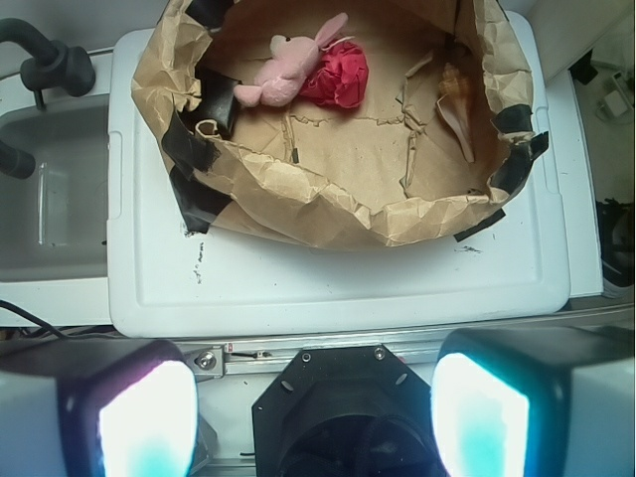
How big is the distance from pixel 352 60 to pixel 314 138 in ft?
0.240

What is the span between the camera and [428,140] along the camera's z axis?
296 millimetres

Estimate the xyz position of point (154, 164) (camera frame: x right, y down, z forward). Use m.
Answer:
(-0.141, -0.076, 0.309)

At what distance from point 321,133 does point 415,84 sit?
99 millimetres

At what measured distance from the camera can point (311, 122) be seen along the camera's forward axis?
303 mm

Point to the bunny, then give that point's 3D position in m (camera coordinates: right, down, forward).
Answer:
[283, 77], at (-0.016, -0.142, 0.275)

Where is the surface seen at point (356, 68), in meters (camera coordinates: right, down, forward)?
(0.046, -0.151, 0.276)

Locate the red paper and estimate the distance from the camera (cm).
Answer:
[337,77], 27.9 cm

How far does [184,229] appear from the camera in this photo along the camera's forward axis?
305 mm

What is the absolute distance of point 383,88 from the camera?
11.87 inches

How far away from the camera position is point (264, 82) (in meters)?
0.280

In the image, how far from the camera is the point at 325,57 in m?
0.282

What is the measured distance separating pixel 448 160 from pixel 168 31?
247 mm

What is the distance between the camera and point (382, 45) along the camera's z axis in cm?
30.5

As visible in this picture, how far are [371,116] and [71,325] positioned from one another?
35.7cm

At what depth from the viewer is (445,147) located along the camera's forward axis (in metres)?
0.296
